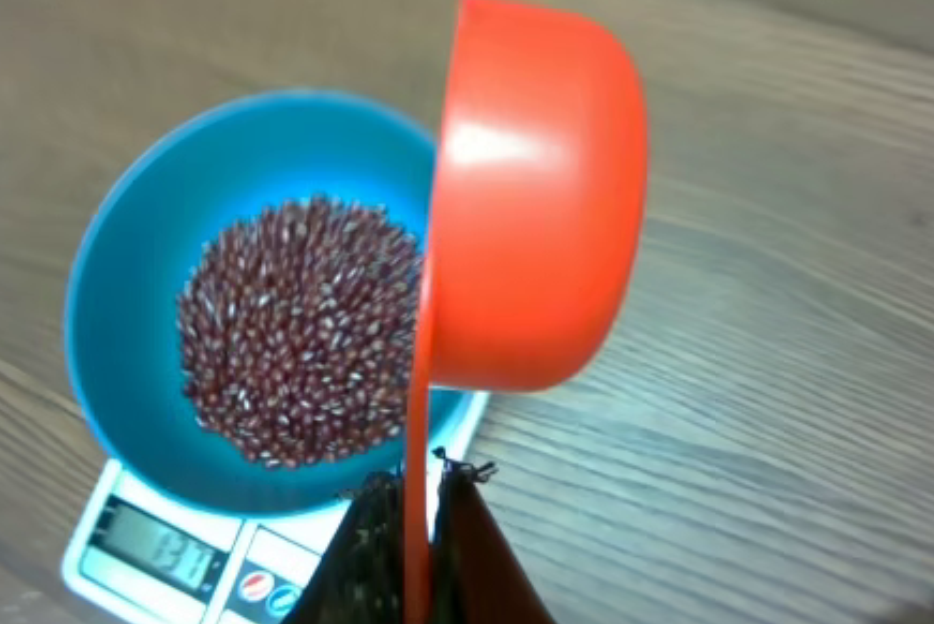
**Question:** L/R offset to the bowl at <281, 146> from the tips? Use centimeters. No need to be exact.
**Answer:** 7 centimeters to the left.

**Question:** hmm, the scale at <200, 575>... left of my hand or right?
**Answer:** Left.

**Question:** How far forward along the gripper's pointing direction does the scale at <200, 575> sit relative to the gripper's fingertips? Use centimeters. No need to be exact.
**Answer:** 15 centimeters.

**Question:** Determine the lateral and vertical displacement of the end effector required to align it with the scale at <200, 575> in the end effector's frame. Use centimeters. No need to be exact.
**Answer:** 11 centimeters to the left, 19 centimeters down.

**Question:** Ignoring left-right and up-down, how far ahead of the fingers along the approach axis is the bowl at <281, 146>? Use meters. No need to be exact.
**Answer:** 0.23 meters.

